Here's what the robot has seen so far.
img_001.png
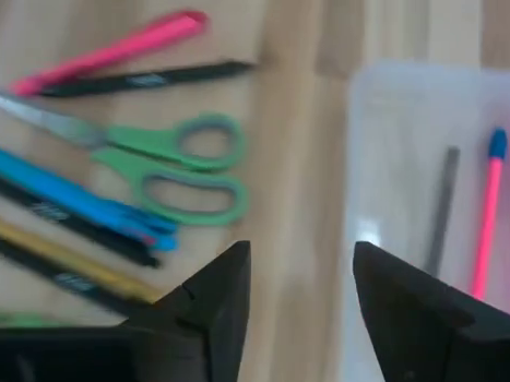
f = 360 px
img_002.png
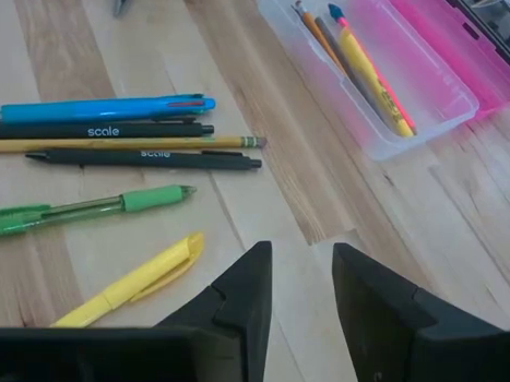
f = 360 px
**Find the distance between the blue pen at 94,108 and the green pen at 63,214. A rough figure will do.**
3 inches

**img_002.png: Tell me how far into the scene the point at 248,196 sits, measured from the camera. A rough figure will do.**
10 inches

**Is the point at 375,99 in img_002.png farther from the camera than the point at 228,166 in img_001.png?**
yes

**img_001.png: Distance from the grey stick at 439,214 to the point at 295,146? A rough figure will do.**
4 inches

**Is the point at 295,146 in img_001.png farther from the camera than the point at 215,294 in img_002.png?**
yes

